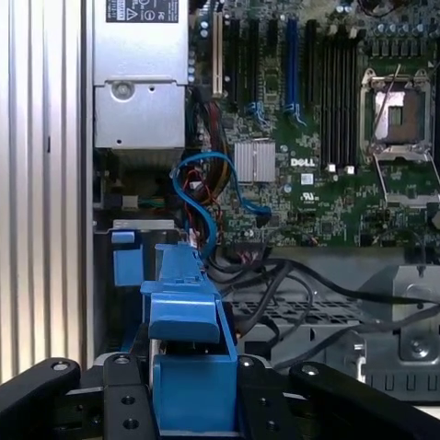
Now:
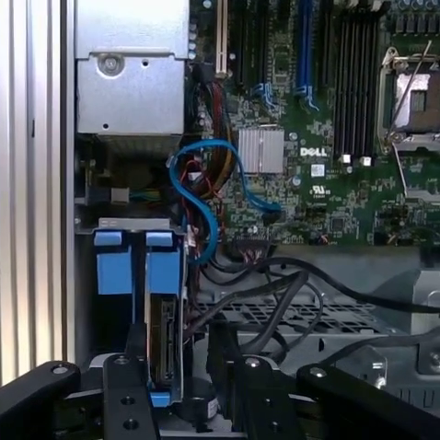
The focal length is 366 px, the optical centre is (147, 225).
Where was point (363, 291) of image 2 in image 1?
[350, 288]
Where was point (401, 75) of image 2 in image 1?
[379, 93]
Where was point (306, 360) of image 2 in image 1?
[298, 348]
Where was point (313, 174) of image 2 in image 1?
[303, 182]
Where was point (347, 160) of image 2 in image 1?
[333, 169]
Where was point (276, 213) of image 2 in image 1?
[267, 215]
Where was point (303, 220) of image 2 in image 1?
[295, 224]
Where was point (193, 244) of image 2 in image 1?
[195, 245]
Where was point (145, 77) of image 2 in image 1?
[152, 100]
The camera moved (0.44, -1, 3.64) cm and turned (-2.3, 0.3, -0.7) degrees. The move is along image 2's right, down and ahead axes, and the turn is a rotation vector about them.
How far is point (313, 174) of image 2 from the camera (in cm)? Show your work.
Same point in image 1: (303, 182)
Lens distortion: small
With the camera's turn undone = (303, 182) rotated by (2.3, -0.3, 0.7) degrees = (302, 169)
Disparity in x = 302 - 313 = -11 px
Pixels from centre = 302 - 147 = 155 px
Depth = (focal length * move right - pixels from centre * move ahead) / disparity = (366 * 0.44 - 155 * 3.64) / (-11) = (161.04 - 564.2) / (-11) = -403.16 / (-11) = 36.7 cm
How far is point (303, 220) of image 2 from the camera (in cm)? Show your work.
Same point in image 1: (295, 224)
Lens distortion: small
With the camera's turn undone = (295, 224) rotated by (2.3, -0.3, 0.7) degrees = (293, 211)
Disparity in x = 293 - 303 = -10 px
Pixels from centre = 293 - 147 = 146 px
Depth = (focal length * move right - pixels from centre * move ahead) / disparity = (366 * 0.44 - 146 * 3.64) / (-10) = (161.04 - 531.44) / (-10) = -370.4 / (-10) = 37.0 cm
